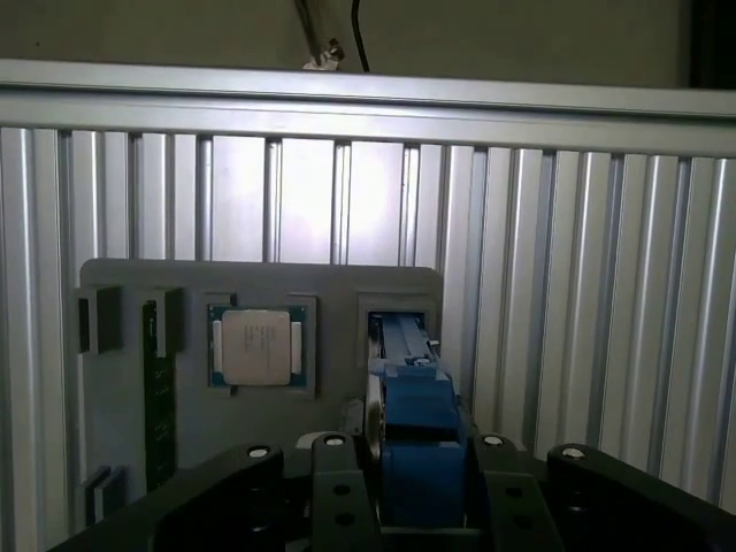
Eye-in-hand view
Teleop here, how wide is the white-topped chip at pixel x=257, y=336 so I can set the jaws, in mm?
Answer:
37
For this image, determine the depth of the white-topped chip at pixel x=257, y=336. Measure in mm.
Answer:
245
